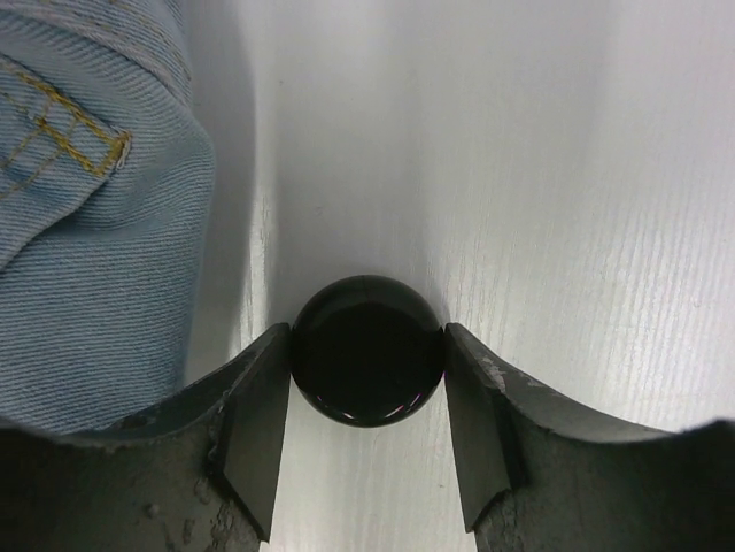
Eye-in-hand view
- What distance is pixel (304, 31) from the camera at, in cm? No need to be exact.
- ~13cm
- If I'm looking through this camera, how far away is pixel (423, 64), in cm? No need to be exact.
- ~13cm
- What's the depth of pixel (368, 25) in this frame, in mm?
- ~129mm
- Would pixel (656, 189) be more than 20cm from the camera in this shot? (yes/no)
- no
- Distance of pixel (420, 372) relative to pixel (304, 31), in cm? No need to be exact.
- ~11cm
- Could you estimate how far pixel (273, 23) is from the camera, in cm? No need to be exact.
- ~13cm
